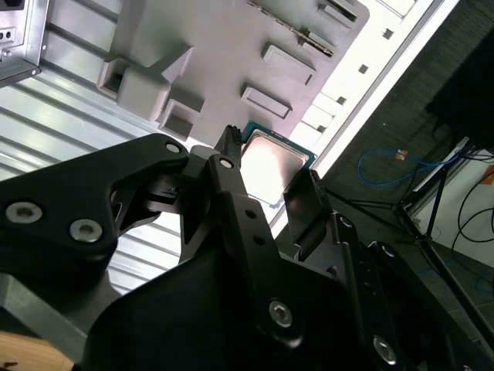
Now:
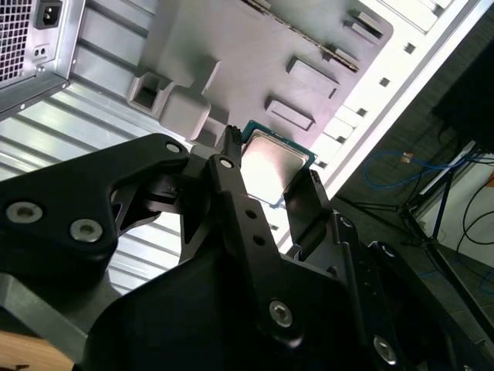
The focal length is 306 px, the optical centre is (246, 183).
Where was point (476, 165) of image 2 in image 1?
[471, 162]
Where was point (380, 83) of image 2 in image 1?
[359, 70]
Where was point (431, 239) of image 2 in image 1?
[425, 237]
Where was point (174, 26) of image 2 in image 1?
[145, 10]
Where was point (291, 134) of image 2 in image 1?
[269, 123]
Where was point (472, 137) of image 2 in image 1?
[466, 133]
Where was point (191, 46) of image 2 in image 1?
[162, 31]
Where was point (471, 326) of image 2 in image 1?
[467, 325]
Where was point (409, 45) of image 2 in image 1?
[387, 30]
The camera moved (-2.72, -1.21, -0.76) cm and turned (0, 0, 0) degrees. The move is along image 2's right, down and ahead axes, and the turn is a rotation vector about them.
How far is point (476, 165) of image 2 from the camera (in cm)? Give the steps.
In image 1: (471, 162)
Lens distortion: small
Corrected for the turn = (471, 162) rotated by (0, 0, 0) degrees = (471, 162)
Disparity in x = 471 - 476 = -5 px, too small to triangulate
Depth ≈ 119.9 cm
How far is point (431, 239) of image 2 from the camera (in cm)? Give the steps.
In image 1: (425, 237)
Lens distortion: small
Corrected for the turn = (425, 237) rotated by (0, 0, 0) degrees = (425, 237)
Disparity in x = 425 - 431 = -6 px, too small to triangulate
Depth ≈ 111.4 cm
